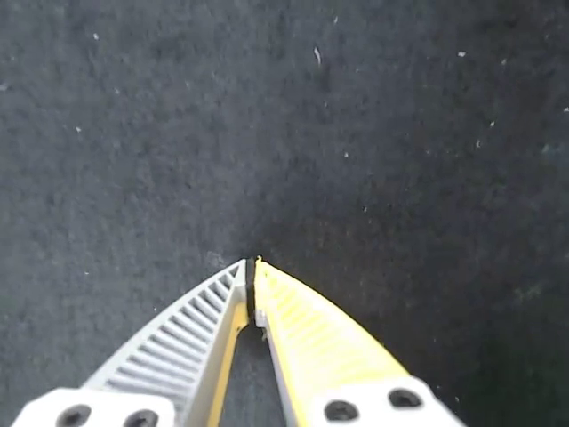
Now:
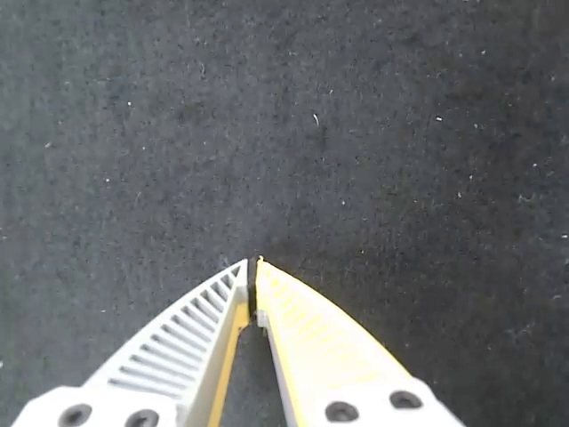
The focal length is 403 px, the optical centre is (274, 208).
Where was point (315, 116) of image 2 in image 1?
[316, 50]
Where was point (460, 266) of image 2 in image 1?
[472, 223]
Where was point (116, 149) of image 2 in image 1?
[84, 93]
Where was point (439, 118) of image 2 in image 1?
[462, 53]
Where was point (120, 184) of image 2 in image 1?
[93, 134]
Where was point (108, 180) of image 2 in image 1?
[78, 129]
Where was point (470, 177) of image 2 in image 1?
[492, 123]
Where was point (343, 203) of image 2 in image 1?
[346, 155]
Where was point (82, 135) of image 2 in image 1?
[42, 76]
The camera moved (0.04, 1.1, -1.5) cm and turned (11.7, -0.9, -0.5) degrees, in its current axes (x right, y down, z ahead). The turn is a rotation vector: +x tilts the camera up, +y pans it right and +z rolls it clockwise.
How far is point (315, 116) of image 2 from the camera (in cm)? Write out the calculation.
In image 1: (316, 50)
Lens distortion: small
Corrected for the turn = (316, 50) rotated by (-11.7, 0.9, 0.5) degrees = (321, 139)
Disparity in y = 139 - 116 = 23 px
Pixels from centre = 139 - 208 = -69 px
Depth = (focal length · move down - pixels from centre · move ahead) / disparity = (403 · 1.1 - (-69) · (-1.5)) / 23 = (443.3 - 103.5) / 23 = 339.8 / 23 = 14.8 cm
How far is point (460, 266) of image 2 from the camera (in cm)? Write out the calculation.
In image 1: (472, 223)
Lens distortion: small
Corrected for the turn = (472, 223) rotated by (-11.7, 0.9, 0.5) degrees = (485, 310)
Disparity in y = 310 - 266 = 44 px
Pixels from centre = 310 - 208 = 102 px
Depth = (focal length · move down - pixels from centre · move ahead) / disparity = (403 · 1.1 - 102 · (-1.5)) / 44 = (443.3 - (-153)) / 44 = 596.3 / 44 = 13.6 cm
